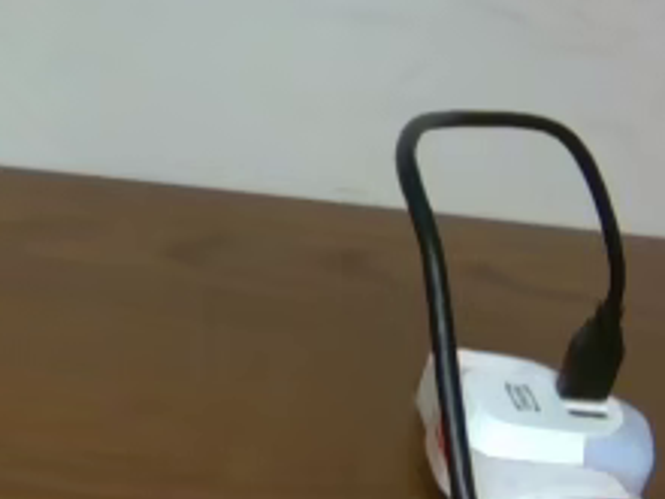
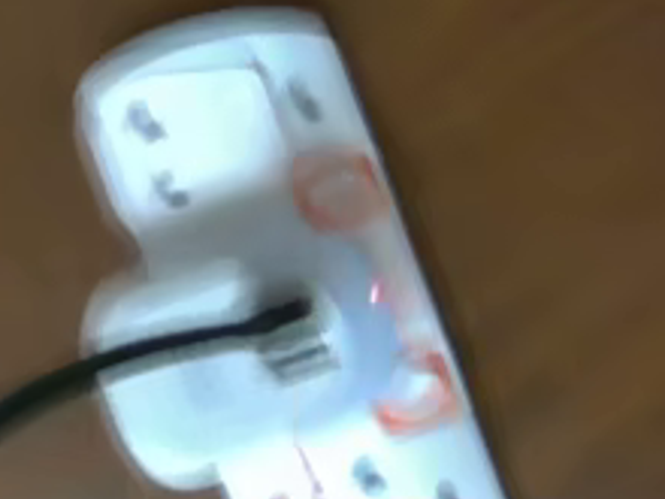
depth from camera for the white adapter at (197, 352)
22.2 cm.
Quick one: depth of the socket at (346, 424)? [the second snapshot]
23.1 cm.
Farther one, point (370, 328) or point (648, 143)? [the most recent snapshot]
Point (648, 143).
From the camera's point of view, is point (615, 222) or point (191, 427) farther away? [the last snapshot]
Point (615, 222).
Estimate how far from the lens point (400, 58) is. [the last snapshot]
28.5 cm.
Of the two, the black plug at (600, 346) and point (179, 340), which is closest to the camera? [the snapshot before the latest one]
The black plug at (600, 346).
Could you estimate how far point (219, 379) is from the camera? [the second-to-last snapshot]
42.4 cm.
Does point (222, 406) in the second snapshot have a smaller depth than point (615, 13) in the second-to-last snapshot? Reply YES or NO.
YES.
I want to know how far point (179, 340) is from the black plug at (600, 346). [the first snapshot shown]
17.9 cm.
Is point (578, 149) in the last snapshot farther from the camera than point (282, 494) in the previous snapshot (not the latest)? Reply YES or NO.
NO.
